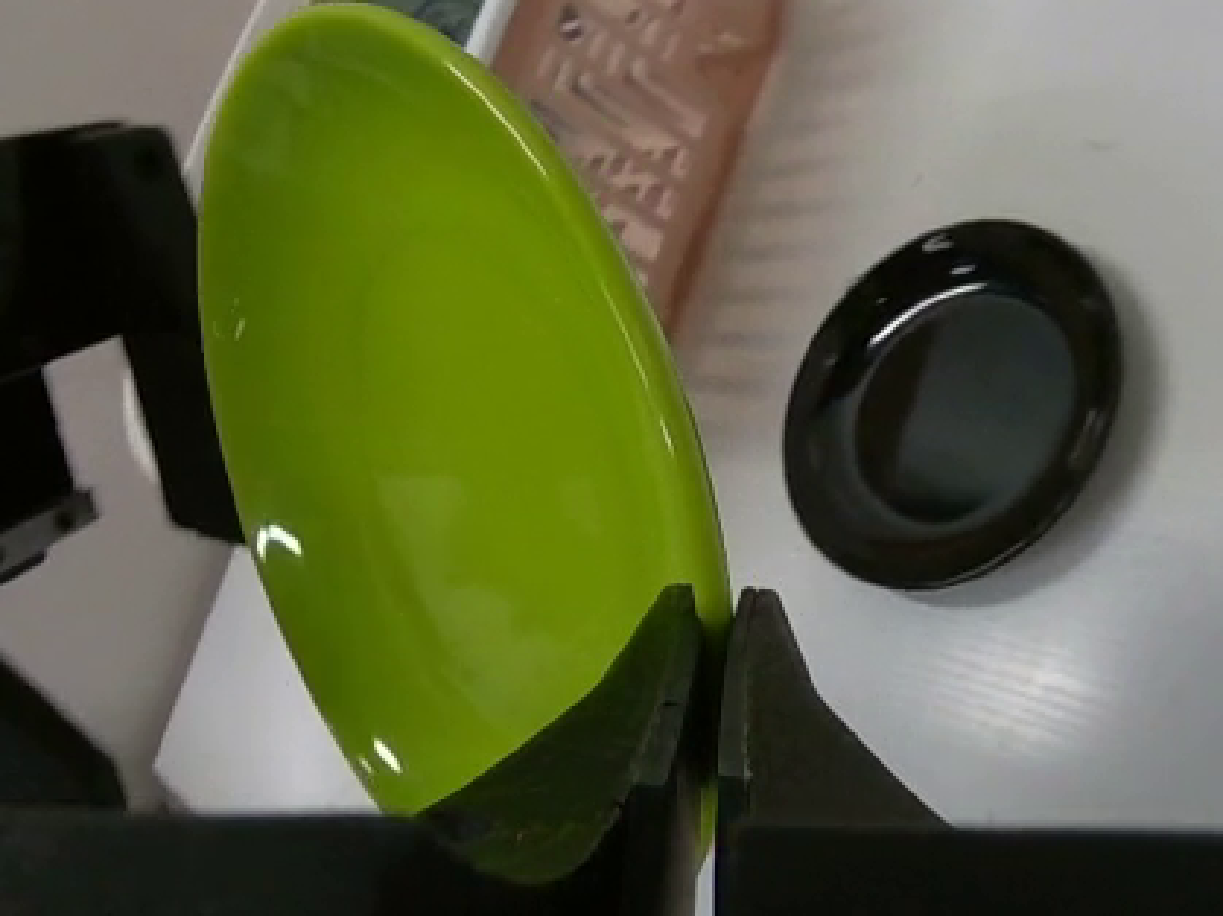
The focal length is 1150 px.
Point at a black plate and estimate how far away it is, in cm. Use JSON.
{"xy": [953, 406], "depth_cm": 44.2}
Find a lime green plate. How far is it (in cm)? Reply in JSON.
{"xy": [465, 456], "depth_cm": 20.7}
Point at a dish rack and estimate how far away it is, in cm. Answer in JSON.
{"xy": [629, 18], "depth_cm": 51.4}
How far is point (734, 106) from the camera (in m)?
0.58
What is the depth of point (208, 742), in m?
0.79
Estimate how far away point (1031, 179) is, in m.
0.46
